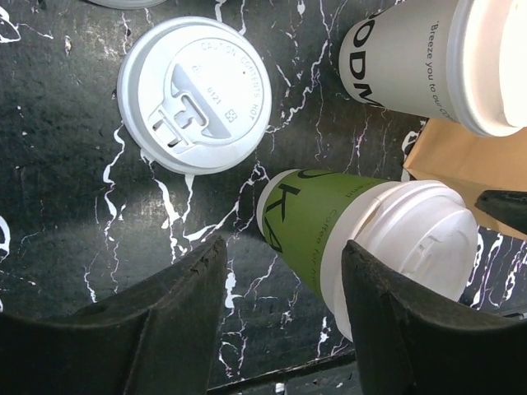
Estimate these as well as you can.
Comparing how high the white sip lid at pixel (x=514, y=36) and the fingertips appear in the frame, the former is higher.
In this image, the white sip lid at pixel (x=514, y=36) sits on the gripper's right.
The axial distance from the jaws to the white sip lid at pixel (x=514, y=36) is 7.7 centimeters.
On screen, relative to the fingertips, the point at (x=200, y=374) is lower.
